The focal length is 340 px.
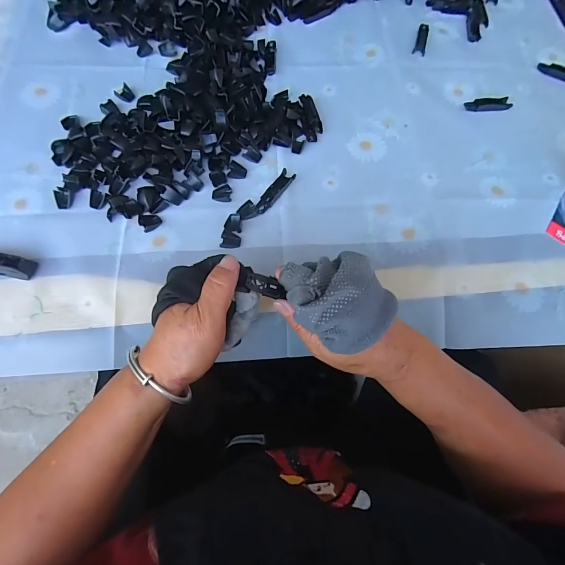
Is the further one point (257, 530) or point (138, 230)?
point (138, 230)

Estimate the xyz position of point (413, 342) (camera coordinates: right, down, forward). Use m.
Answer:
(0.108, 0.050, 0.284)

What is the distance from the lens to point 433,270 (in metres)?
0.390

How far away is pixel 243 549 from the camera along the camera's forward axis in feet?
0.663

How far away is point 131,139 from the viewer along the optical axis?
0.430 m

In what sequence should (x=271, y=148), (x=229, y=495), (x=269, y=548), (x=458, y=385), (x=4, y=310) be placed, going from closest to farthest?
1. (x=269, y=548)
2. (x=229, y=495)
3. (x=458, y=385)
4. (x=4, y=310)
5. (x=271, y=148)

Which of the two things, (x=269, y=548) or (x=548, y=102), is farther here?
(x=548, y=102)

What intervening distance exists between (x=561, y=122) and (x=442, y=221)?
0.875 ft

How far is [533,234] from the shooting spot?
1.353ft

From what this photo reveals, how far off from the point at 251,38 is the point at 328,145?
0.216 meters

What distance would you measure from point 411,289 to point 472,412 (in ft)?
0.484

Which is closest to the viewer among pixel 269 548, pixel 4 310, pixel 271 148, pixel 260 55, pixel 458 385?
pixel 269 548

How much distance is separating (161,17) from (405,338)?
21.27 inches

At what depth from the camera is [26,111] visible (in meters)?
0.436

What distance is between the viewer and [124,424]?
0.241 m

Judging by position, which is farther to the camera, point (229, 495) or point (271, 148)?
point (271, 148)

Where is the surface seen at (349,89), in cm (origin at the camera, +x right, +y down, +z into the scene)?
(9.5, -27.2, 48.2)

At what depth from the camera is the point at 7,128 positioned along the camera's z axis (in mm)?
424

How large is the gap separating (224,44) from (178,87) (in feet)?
0.306

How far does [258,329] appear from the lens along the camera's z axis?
37.2cm

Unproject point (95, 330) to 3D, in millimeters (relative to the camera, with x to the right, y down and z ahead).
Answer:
(-195, 50, 357)

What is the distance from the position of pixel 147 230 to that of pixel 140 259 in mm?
38

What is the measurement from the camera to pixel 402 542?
202 mm
